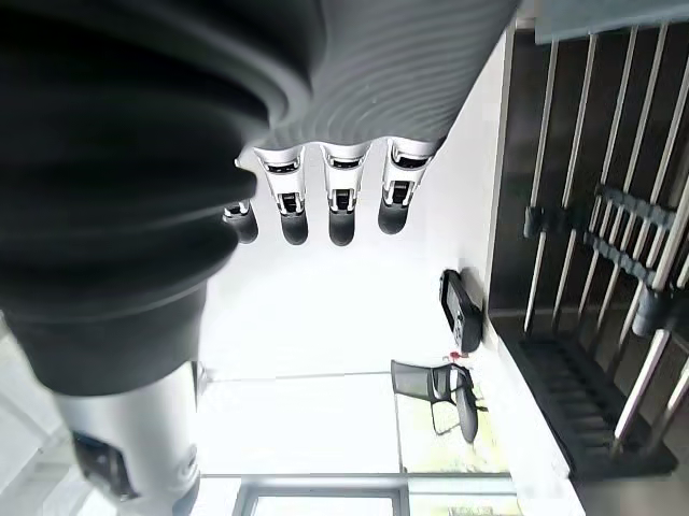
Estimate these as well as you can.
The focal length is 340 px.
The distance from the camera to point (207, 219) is 6.0 cm.
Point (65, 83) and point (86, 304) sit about 3.0 cm from each other.
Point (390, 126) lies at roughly 9.6 cm from the camera.
